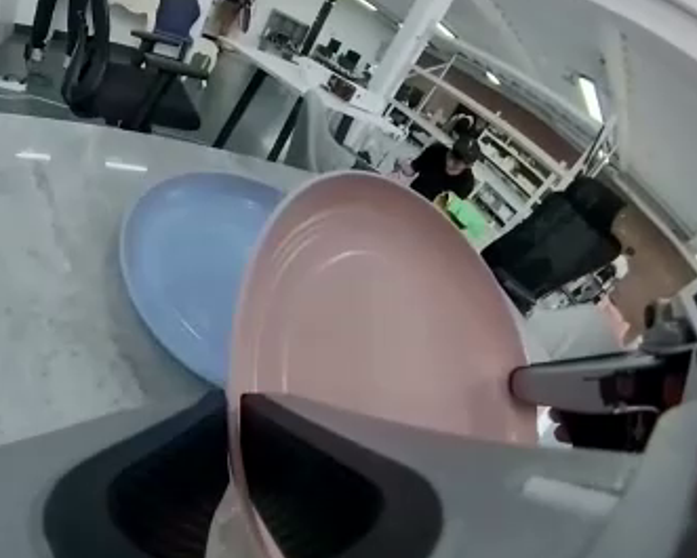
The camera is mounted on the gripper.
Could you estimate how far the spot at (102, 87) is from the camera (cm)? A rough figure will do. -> 80 centimetres
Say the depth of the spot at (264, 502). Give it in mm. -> 90 millimetres
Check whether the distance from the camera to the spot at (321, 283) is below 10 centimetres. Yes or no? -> No
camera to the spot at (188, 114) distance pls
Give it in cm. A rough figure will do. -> 109 centimetres
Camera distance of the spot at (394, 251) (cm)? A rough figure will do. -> 21 centimetres
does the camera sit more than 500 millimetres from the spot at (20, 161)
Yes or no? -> No
